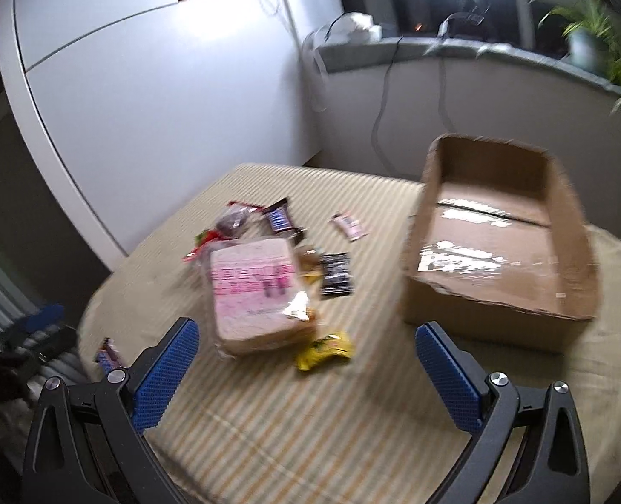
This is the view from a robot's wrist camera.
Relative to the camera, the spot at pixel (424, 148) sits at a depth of 0.571 m.
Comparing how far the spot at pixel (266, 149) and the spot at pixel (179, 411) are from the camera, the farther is the spot at pixel (266, 149).
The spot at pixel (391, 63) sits 0.471 m from the camera.
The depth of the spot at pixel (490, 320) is 0.144 m.
